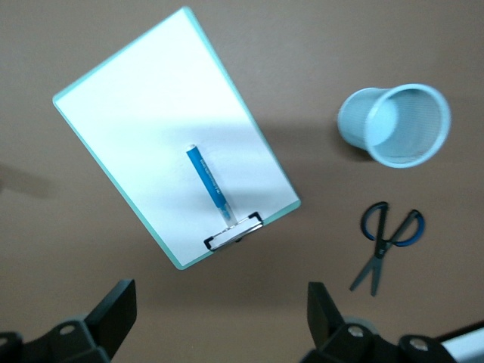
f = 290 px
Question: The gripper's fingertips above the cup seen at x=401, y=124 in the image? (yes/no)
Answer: No.

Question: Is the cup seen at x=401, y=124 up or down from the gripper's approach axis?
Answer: Move up.

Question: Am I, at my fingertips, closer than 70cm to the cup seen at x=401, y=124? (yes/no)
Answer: yes

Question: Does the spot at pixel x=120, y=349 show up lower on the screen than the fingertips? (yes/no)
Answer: Yes.

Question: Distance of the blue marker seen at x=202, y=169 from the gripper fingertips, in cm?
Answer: Close to 26.0cm.

